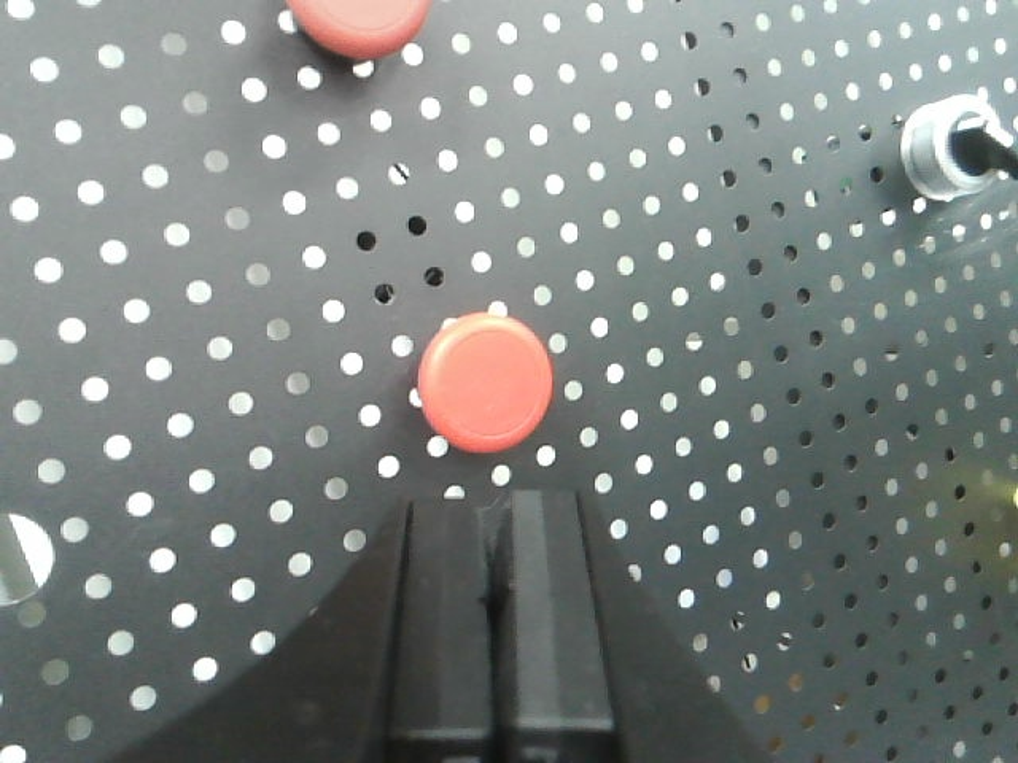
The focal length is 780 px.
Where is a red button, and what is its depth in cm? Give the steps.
Pixel: (484, 383)
Edges: (485, 312), (485, 452)
Span in the image = 452 − 312 = 140 px
Actual span ≈ 4.0 cm
Distance = focal length × actual span / span in the image = 780 × 4.0 / 140 = 22.3 cm
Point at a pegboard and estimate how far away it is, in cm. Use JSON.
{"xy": [191, 317], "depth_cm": 21.5}
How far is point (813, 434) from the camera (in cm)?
28.8
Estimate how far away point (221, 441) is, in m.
0.218
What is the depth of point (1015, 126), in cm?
32.9
